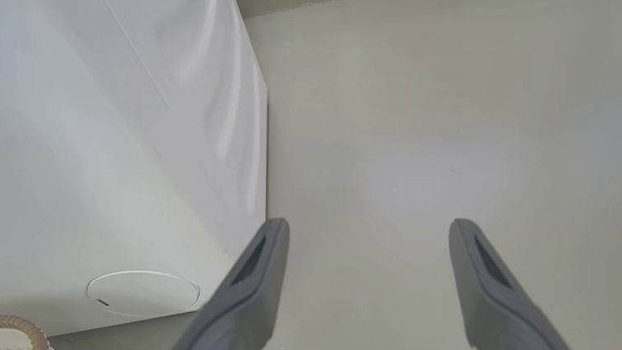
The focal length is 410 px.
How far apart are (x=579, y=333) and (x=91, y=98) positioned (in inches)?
18.26

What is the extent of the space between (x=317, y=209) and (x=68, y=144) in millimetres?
333

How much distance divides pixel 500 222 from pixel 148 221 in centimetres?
38.8

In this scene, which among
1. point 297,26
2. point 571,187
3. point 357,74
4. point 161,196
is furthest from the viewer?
point 297,26

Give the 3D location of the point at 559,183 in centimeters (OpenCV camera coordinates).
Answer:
(32.0, 1.1, 49.6)

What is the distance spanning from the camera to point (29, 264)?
1.261 feet

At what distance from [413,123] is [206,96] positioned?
1.102 ft

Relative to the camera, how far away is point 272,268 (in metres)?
0.089

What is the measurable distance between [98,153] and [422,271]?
1.142ft

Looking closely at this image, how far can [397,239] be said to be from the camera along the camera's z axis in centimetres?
50.1

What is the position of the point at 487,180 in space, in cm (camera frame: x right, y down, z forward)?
(23.6, 0.8, 52.5)

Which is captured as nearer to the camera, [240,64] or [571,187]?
[571,187]

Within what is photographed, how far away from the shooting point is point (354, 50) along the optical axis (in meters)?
0.784

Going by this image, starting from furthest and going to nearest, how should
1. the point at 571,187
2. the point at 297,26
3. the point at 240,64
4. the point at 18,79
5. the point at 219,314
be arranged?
the point at 297,26 → the point at 240,64 → the point at 571,187 → the point at 18,79 → the point at 219,314

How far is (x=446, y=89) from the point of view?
658 mm

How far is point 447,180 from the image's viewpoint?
0.540 m

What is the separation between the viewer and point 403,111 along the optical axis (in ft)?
2.126

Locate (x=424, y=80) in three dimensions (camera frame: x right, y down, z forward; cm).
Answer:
(19.6, -16.2, 68.4)

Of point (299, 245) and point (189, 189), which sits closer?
point (189, 189)

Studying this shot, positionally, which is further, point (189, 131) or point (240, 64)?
point (240, 64)

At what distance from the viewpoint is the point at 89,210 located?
1.087ft

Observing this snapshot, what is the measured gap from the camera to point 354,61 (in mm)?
759

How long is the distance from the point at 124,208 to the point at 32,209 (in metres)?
0.064
